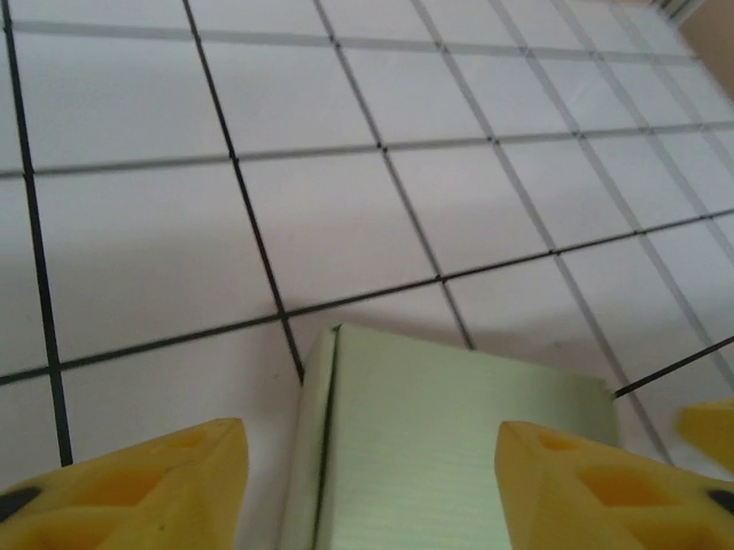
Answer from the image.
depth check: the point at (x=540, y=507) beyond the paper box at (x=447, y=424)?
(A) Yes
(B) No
(B)
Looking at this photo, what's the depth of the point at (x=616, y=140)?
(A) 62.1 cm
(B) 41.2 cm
(B)
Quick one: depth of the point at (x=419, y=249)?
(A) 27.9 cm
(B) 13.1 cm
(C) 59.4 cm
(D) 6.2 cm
(A)
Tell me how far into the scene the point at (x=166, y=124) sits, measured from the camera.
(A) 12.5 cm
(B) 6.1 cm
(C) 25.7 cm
(C)
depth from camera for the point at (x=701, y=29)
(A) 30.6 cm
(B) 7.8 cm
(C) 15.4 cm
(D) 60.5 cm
(D)
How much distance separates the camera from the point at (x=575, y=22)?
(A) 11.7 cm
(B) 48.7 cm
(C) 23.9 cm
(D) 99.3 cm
(B)
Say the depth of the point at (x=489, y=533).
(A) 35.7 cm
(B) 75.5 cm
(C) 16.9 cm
(C)
